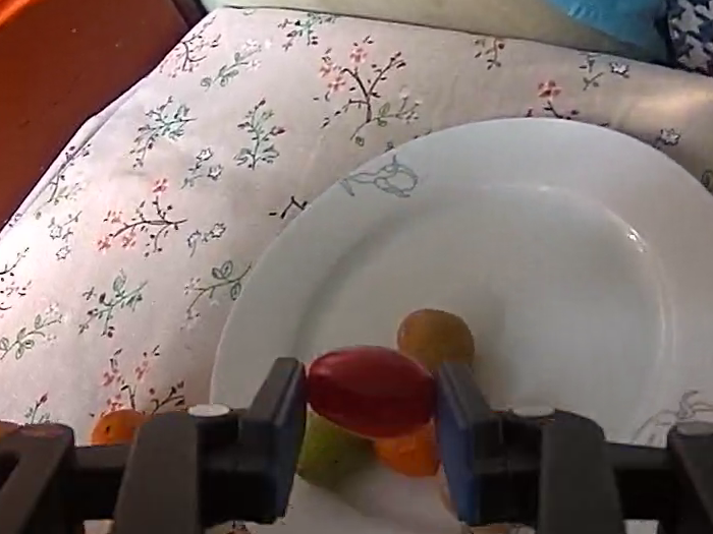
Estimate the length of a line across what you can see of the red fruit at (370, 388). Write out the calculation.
Real size ≈ 1.7 cm
Edges: (370, 346), (370, 437)
Size in the image = 437 - 346 = 91 px
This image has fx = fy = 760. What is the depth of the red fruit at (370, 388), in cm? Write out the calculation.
Distance = focal length × real size / size in the image = 760 × 1.7 / 91 = 14.2 cm
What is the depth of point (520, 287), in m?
0.282
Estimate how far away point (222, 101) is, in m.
0.455
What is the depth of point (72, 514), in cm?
8.2
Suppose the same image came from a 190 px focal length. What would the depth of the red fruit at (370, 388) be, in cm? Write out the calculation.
Distance = focal length × real size / size in the image = 190 × 1.7 / 91 = 3.5 cm
